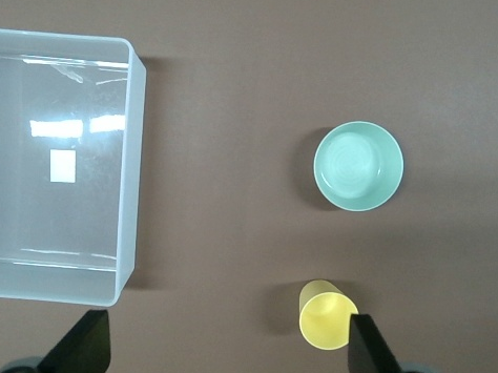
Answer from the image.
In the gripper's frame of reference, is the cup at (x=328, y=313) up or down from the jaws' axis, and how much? You'd move 15.5 centimeters down.
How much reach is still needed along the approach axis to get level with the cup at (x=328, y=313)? The cup at (x=328, y=313) is 38.7 centimeters ahead.
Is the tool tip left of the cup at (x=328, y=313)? yes
